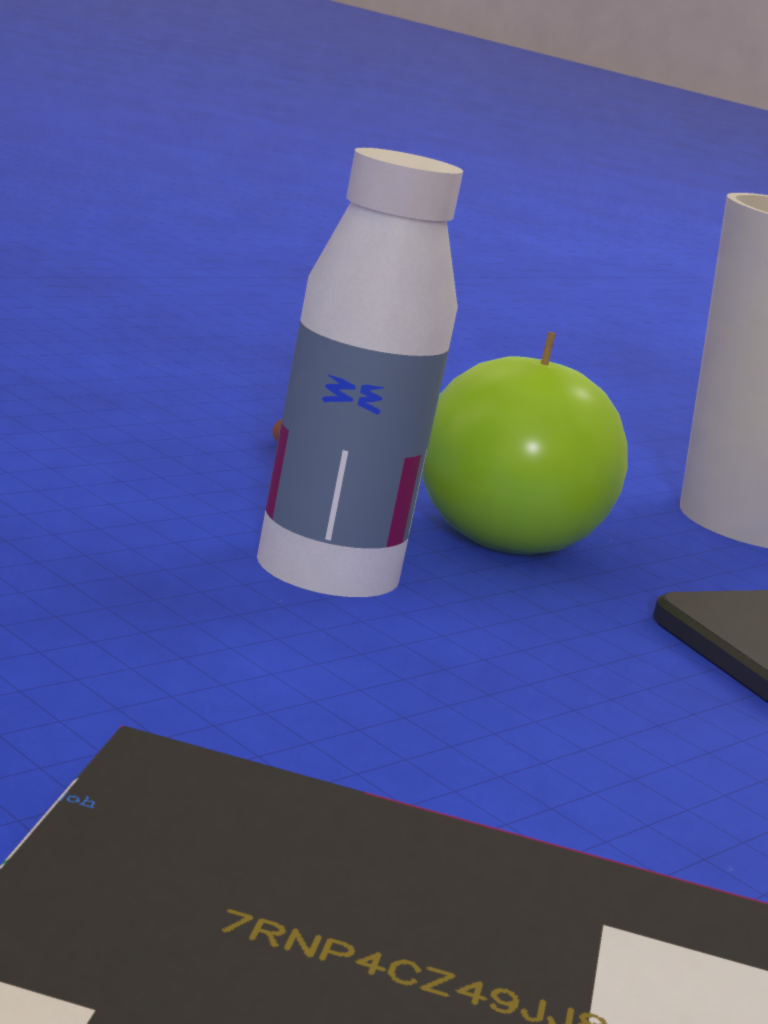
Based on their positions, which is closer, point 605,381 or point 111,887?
point 111,887

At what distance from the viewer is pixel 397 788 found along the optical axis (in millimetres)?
382

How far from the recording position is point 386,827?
0.308 meters

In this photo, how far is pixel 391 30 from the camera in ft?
10.880

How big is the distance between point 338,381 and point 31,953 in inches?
9.41

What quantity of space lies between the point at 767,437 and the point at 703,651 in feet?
0.415

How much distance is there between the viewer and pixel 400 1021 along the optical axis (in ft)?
0.832

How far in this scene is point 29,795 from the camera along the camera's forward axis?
0.348 m

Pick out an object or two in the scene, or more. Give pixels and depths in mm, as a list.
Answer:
- bottle [365,381]: 463 mm

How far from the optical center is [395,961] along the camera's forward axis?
26.8cm

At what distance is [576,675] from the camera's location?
463mm

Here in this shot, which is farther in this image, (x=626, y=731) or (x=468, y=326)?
(x=468, y=326)

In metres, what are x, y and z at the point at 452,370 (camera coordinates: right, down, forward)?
(0.031, -0.063, 0.767)

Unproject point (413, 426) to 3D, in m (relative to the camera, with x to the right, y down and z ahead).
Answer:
(0.008, -0.024, 0.474)

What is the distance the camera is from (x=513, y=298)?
95.7 centimetres

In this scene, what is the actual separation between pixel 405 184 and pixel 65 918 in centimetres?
24.8

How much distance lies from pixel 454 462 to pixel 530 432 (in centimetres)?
2.6

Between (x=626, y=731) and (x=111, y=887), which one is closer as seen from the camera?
(x=111, y=887)
